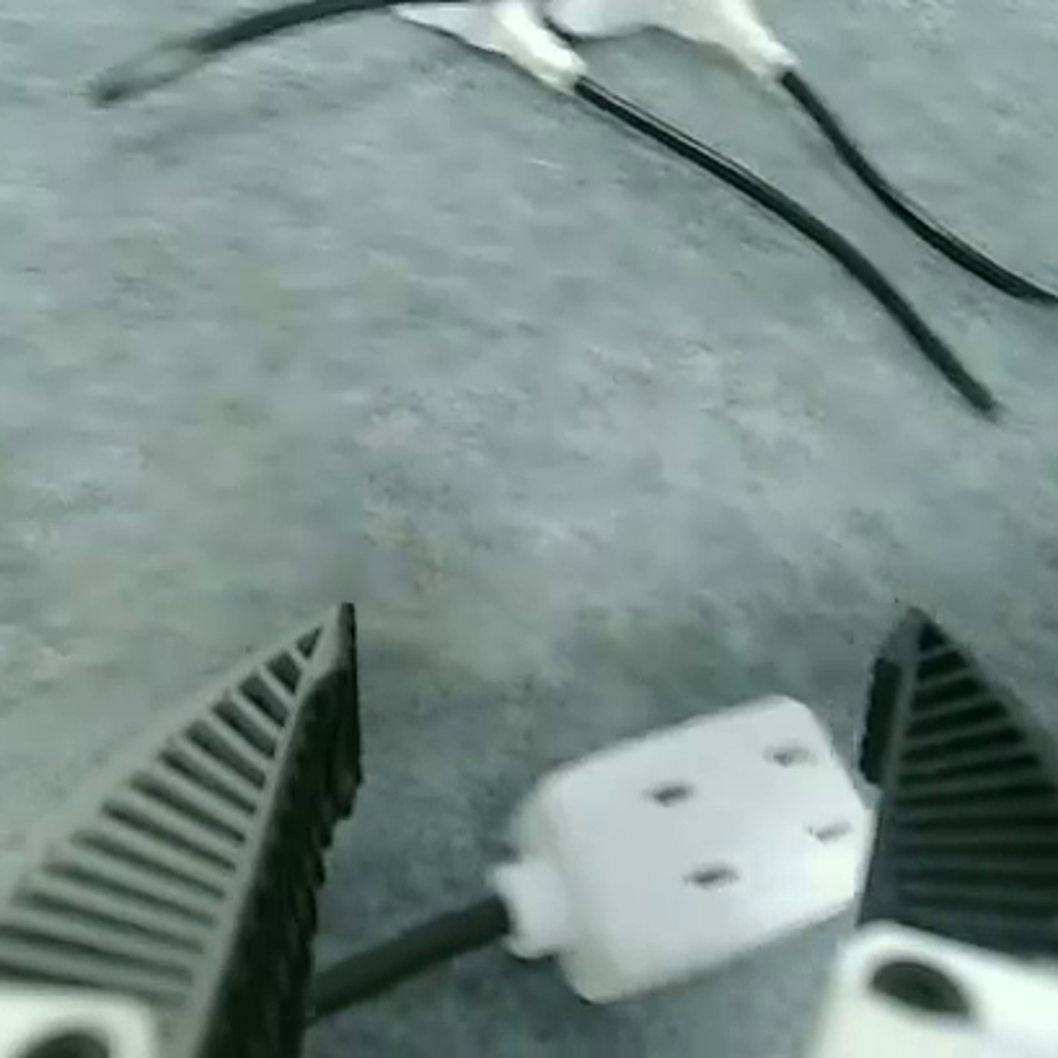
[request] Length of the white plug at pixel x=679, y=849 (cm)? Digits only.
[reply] 5.5
